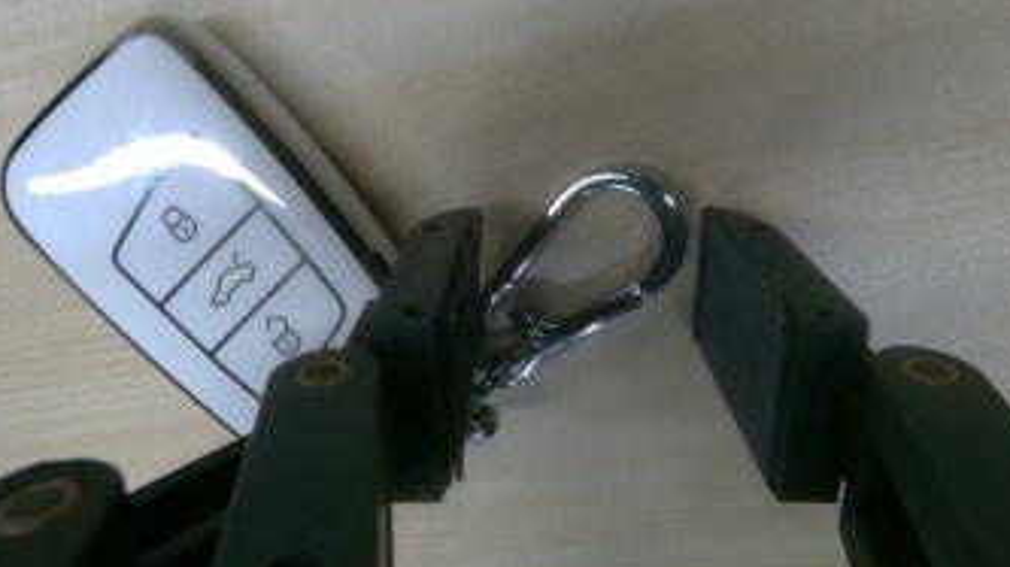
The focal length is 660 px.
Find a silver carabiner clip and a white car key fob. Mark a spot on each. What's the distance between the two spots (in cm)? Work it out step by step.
Silver carabiner clip: at (547, 335), depth: about 11.4 cm
White car key fob: at (189, 207), depth: about 10.4 cm
Gap across the image: about 6.1 cm
Depth gap = 11.4 - 10.4 = 1.0 cm
Total distance = sqrt(gap across the image^2 + depth gap^2) = sqrt(6.1^2 + 1.0^2) = 6.2 cm
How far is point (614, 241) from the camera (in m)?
0.109
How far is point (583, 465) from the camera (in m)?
0.128
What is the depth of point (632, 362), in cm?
11.8
